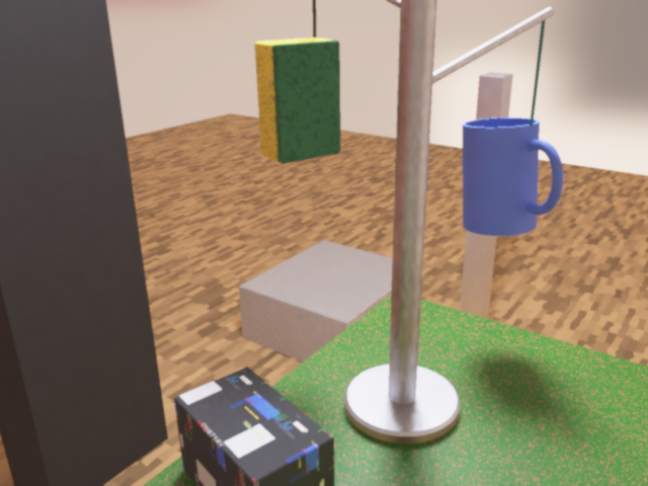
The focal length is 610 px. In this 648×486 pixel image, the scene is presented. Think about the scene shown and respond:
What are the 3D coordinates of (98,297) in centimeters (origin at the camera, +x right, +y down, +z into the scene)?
(-56.2, 13.5, 155.7)

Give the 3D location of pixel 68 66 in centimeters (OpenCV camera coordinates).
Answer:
(-55.6, -38.5, 135.9)

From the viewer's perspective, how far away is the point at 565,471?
51.7 cm

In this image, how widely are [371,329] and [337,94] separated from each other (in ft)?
0.973

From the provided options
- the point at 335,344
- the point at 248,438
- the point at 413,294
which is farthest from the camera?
the point at 335,344

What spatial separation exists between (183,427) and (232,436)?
0.064 metres

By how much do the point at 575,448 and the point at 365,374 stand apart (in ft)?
0.684

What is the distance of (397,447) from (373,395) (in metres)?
0.061

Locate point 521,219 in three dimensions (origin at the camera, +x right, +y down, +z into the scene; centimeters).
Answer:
(19.6, -2.4, 60.1)

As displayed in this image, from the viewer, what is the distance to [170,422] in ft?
6.396

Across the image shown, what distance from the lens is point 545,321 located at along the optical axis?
97.54 inches

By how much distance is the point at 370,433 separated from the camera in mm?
559

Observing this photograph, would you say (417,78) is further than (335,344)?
No

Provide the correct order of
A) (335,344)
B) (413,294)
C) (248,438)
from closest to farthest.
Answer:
(248,438) → (413,294) → (335,344)

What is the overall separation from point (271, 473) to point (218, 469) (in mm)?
60

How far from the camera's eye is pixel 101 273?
1549mm

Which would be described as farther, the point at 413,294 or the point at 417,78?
the point at 413,294

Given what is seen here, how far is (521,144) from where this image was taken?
0.578 metres

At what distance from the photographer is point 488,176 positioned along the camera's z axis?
59.2 centimetres

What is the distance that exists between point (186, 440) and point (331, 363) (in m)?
0.209

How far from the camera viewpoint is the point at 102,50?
4.650 feet

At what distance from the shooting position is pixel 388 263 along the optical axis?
247.2 centimetres
